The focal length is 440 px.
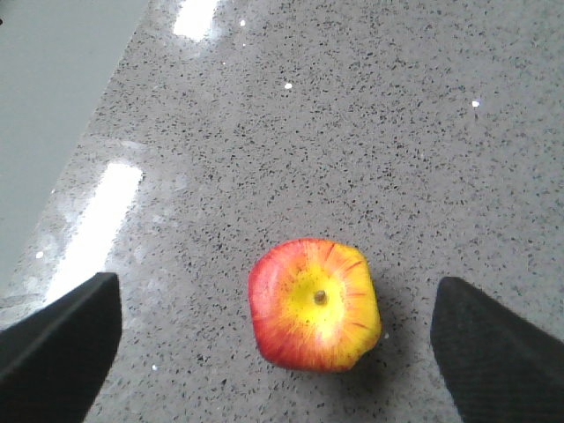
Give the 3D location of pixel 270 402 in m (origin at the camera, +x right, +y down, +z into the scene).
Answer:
(-0.006, 0.115, 0.244)

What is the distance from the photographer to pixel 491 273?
272mm

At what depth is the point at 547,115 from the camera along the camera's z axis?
12.33 inches

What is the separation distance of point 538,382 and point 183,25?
0.335 meters

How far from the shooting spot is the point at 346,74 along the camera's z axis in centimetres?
32.5

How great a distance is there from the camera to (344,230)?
281 millimetres

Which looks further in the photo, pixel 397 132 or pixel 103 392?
pixel 397 132

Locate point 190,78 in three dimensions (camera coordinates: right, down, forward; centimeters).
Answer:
(-6.7, -8.7, 32.2)

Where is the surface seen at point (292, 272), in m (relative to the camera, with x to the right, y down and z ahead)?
(0.005, 0.036, 0.207)

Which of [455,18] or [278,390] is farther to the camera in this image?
[455,18]

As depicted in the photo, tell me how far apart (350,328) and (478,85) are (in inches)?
8.68

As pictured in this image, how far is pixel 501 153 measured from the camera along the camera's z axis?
0.302 metres

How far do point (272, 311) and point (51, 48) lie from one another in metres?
1.464

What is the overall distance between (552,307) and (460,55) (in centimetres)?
18.9

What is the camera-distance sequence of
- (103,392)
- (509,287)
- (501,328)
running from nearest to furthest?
(501,328) → (103,392) → (509,287)

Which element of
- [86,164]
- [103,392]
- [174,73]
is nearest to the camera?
[103,392]

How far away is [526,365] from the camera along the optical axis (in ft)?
0.248

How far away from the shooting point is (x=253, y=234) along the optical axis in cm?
28.0

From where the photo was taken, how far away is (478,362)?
9.1 centimetres

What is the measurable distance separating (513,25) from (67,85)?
4.277ft

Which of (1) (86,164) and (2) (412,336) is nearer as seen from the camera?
(2) (412,336)

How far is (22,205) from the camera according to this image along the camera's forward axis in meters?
1.195

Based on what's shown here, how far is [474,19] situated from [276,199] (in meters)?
0.216
